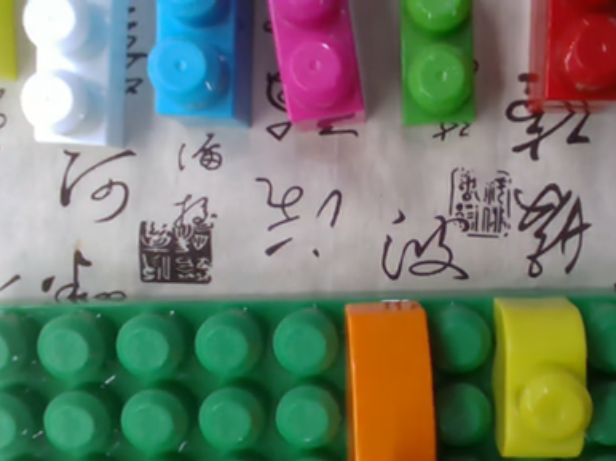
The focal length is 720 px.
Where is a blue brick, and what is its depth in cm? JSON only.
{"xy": [200, 58], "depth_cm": 26.4}
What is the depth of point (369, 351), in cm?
28.2
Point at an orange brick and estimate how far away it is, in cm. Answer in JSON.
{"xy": [391, 405], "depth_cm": 28.0}
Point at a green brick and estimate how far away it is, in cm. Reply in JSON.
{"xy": [438, 31], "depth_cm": 29.1}
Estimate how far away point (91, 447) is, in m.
0.301
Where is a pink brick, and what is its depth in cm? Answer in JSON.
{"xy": [313, 29], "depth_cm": 27.5}
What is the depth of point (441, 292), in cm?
32.2
